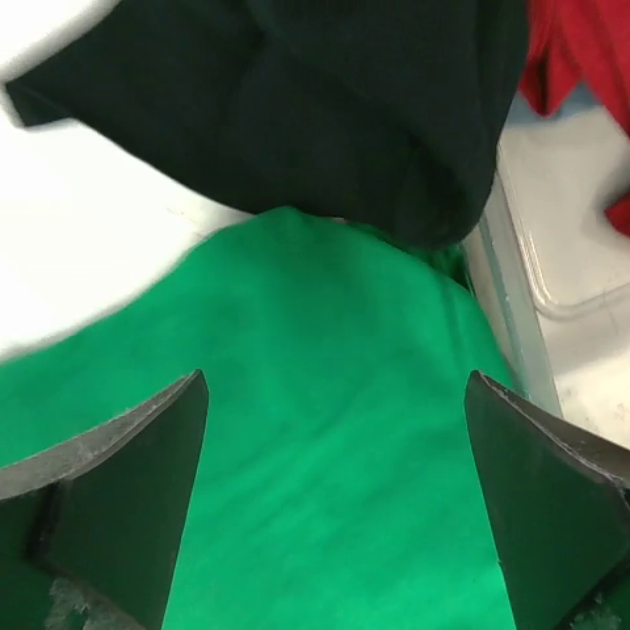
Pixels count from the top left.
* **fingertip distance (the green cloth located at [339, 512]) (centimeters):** 15.7
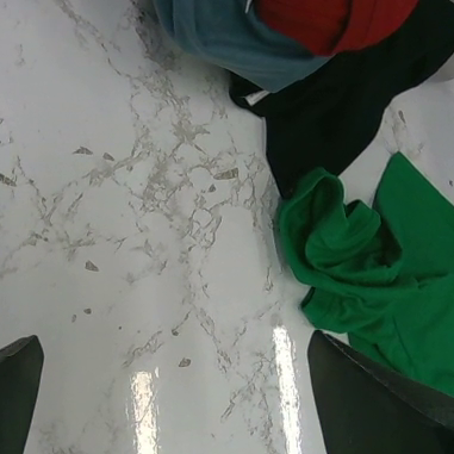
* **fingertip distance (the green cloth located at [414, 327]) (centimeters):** 37.1
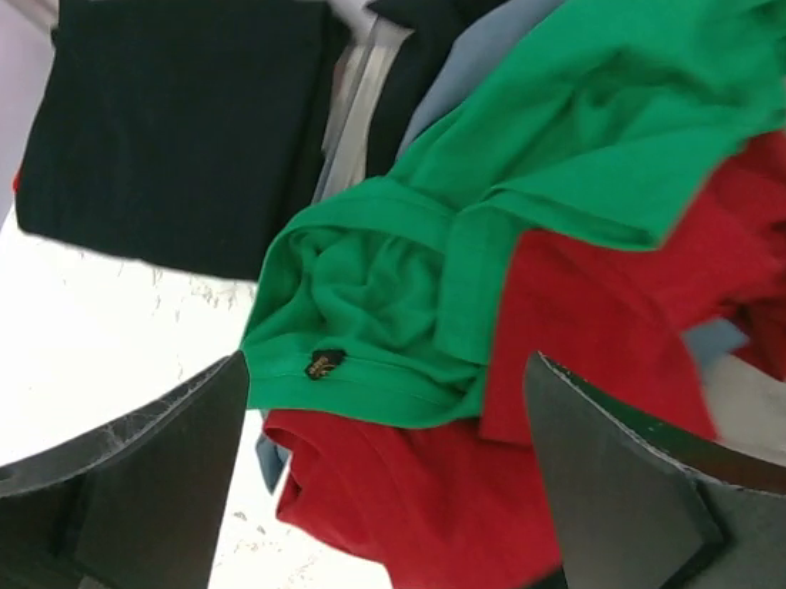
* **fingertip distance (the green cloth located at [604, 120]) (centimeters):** 18.6
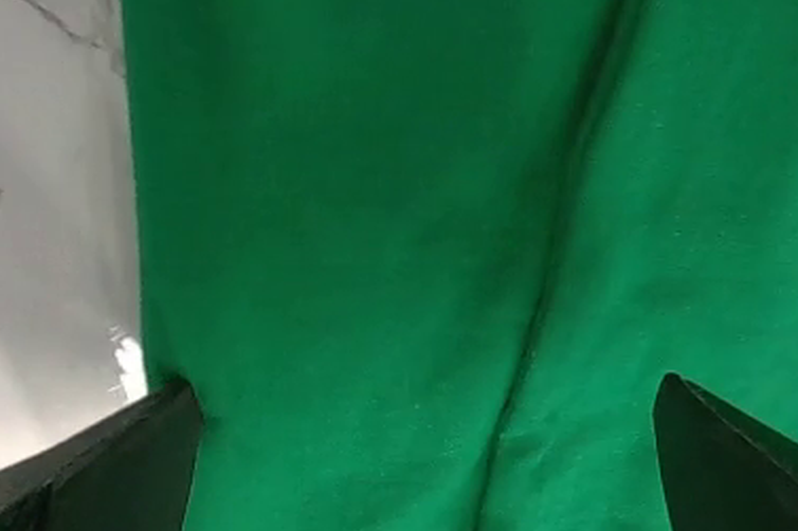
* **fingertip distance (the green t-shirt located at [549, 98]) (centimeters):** 5.8
